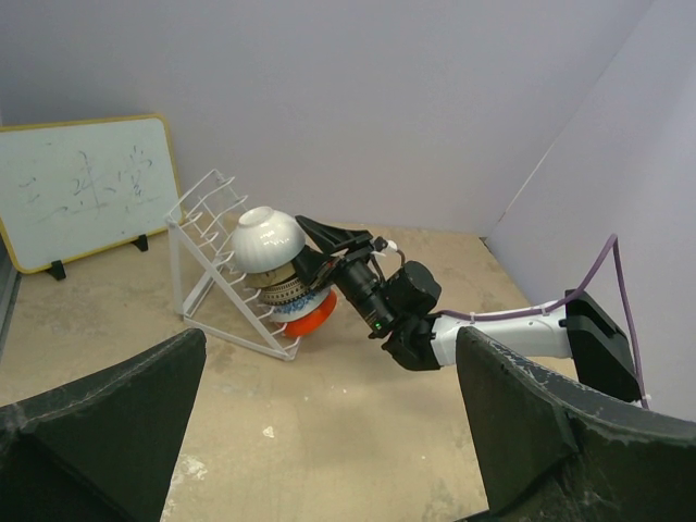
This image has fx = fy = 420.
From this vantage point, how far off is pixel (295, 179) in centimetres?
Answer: Looking through the camera, pixel (295, 179) is about 97.1cm away.
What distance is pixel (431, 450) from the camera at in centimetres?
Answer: As far as I can tell, pixel (431, 450) is 69.5cm from the camera.
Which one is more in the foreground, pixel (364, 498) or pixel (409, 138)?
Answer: Comparing how far pixel (364, 498) and pixel (409, 138) are from the camera, the nearer is pixel (364, 498).
